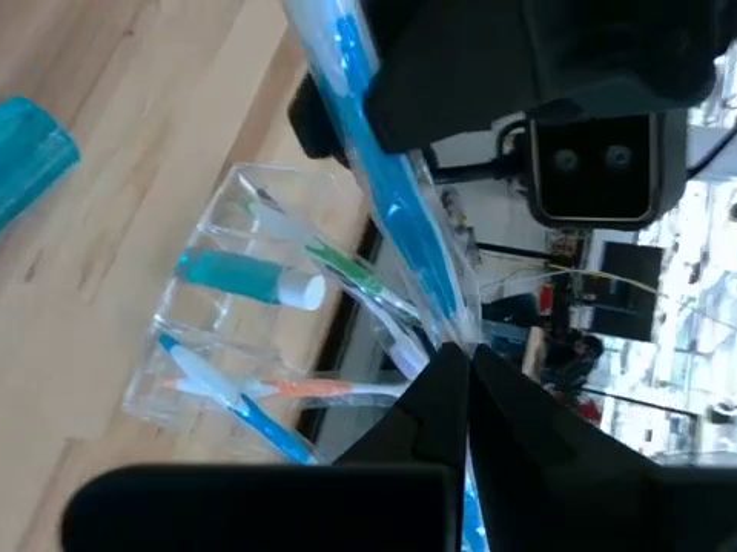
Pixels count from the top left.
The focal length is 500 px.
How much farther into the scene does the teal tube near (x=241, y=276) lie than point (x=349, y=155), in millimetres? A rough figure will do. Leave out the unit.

223

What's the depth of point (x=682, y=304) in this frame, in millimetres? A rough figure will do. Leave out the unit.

3587

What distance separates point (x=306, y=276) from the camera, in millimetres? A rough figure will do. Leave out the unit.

305

